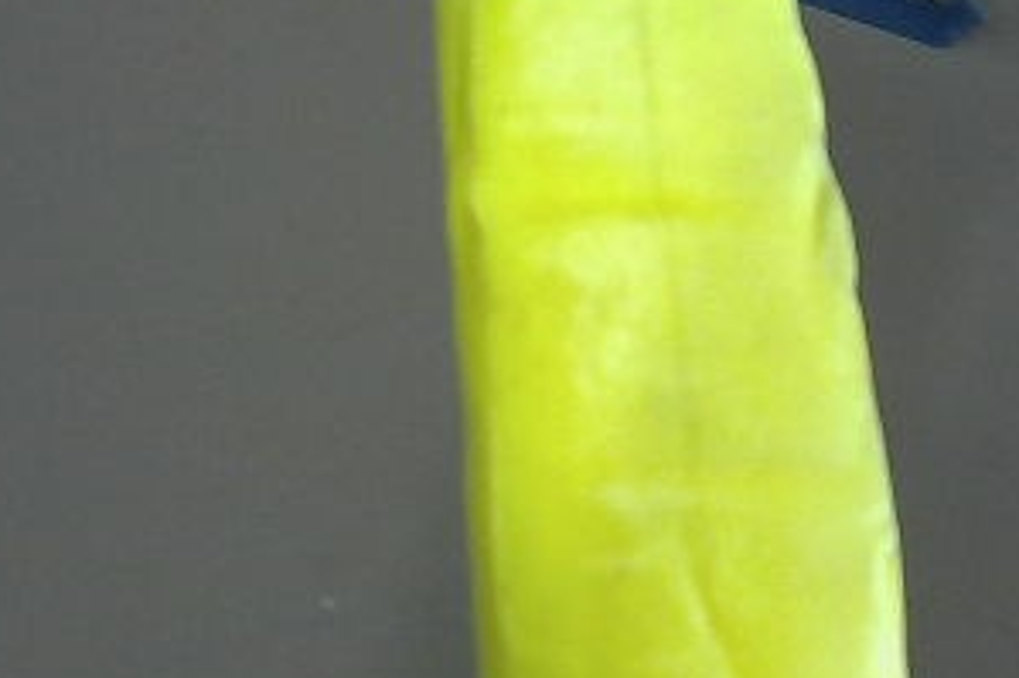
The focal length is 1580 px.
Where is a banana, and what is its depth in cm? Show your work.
Position in the image: (683, 536)
Opposite edges: (463, 371), (862, 328)
Size in pixels = √((862 − 463)² + (371 − 328)²) = 401 px
Physical size ≈ 3.8 cm
Depth = focal length × physical size ÷ size in pixels = 1580 × 3.8 ÷ 401 = 15.0 cm
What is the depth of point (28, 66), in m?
0.43
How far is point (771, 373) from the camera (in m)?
0.14
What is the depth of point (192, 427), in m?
0.40
